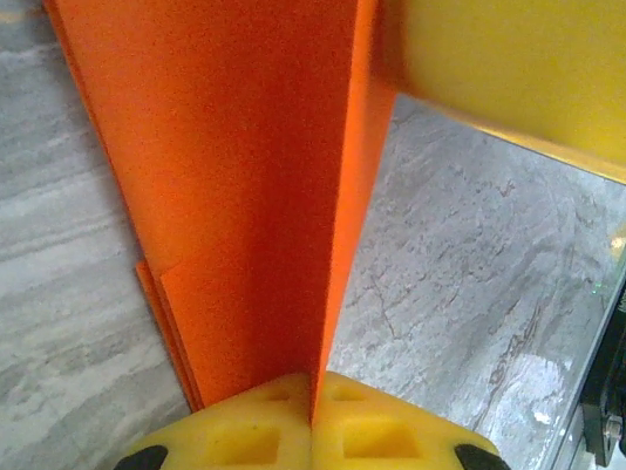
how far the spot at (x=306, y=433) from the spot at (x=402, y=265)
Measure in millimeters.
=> About 64 mm.
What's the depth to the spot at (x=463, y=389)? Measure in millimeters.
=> Its depth is about 156 mm.
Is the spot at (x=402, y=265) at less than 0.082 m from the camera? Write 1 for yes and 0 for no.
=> 0
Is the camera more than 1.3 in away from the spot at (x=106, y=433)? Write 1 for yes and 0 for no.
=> 1
